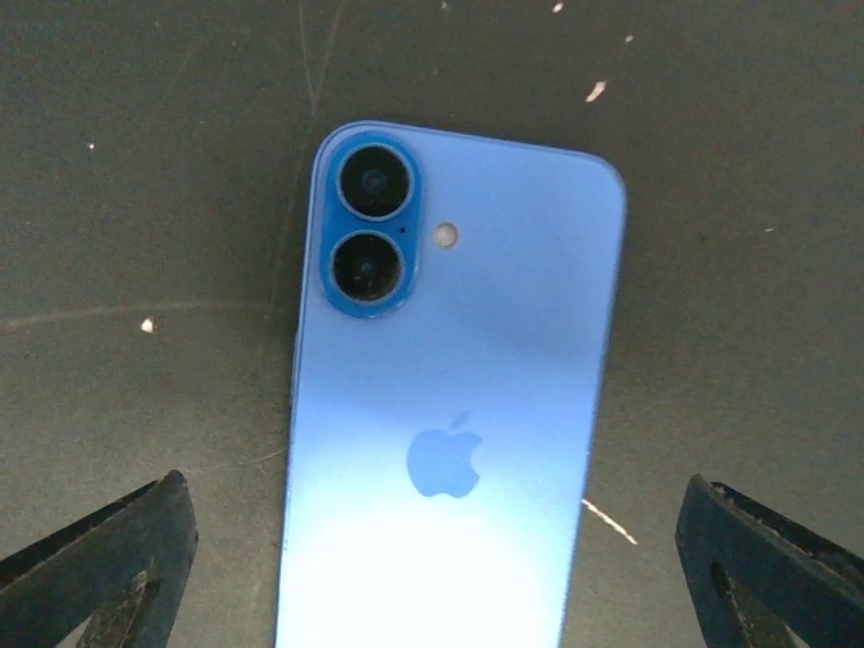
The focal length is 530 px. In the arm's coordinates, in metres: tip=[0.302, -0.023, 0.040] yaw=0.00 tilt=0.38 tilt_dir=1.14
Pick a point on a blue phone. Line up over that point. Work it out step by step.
Blue phone: pixel (452, 407)
Where the gripper would land: (418, 460)
Error right in the picture ≈ 0.008 m
Error up in the picture ≈ 0.012 m
Picture right, in the arm's axes = (cos(yaw), sin(yaw)) = (cos(0.00), sin(0.00)) = (1.000, 0.000)
Picture up, in the arm's axes = (-sin(yaw), cos(yaw)) = (0.000, 1.000)
Move = error right × picture right + error up × picture up = 0.008 × (1.000, 0.000) + 0.012 × (0.000, 1.000) = (0.008, 0.012) m
New position = tip + move = (0.302, -0.023) + (0.008, 0.012) = (0.310, -0.011) m
Distance to move = √(0.008² + 0.012²) = 0.014 m
Lined up to begin with (within 0.02 m)? 0.014 < 0.02, so yes
